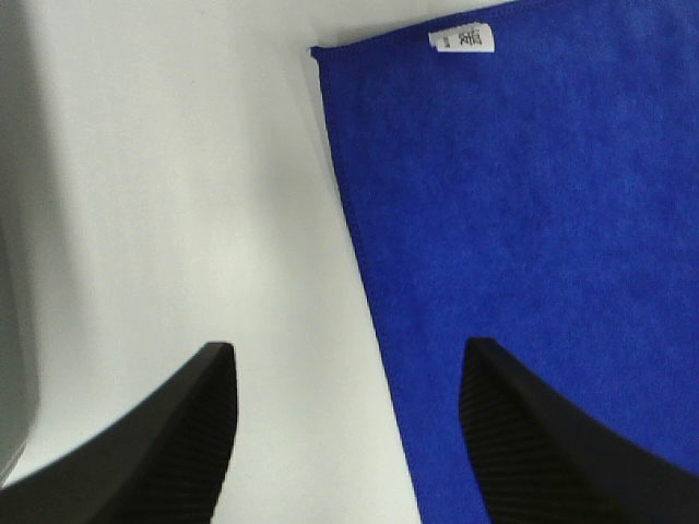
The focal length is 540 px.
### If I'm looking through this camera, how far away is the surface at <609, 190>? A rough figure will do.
11 in

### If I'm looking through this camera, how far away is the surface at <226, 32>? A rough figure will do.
10 in

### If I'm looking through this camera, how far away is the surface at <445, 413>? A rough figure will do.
12 in

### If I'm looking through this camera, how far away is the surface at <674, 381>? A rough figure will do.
12 in

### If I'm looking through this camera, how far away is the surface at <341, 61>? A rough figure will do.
10 in

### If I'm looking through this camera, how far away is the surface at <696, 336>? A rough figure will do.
12 in

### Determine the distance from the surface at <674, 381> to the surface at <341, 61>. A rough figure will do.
10 in

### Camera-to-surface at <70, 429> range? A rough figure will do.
11 in

